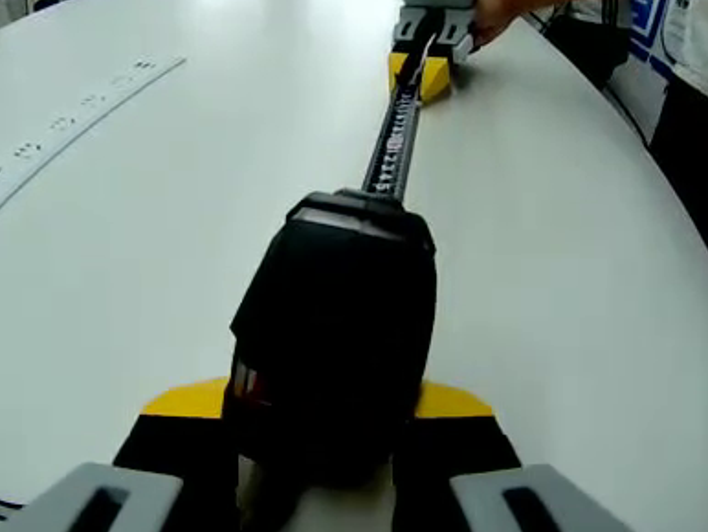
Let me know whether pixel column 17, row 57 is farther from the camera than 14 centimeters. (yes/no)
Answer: Yes.
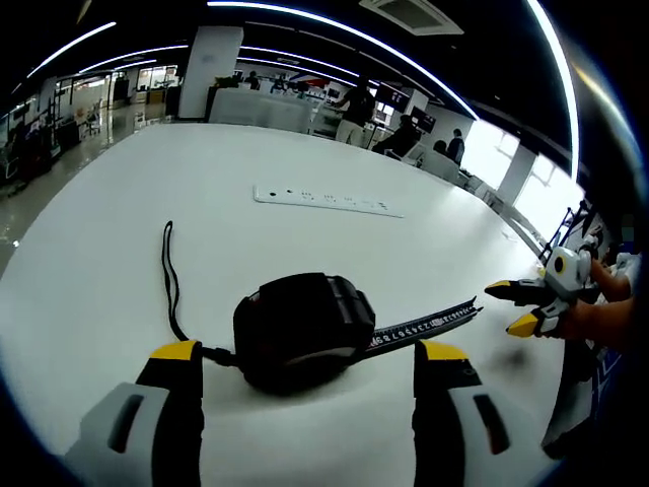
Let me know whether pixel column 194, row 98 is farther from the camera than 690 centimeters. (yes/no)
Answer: No.
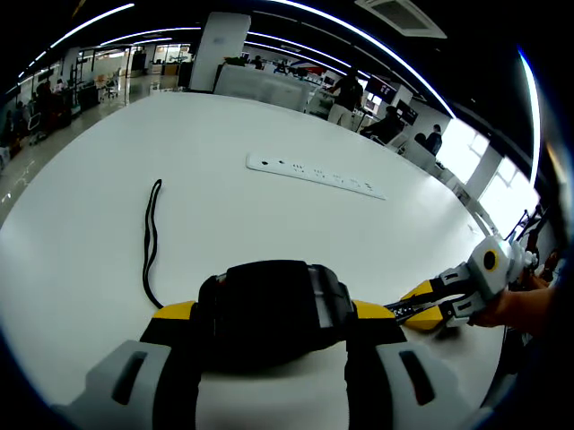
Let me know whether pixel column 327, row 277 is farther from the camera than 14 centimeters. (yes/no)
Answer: No.
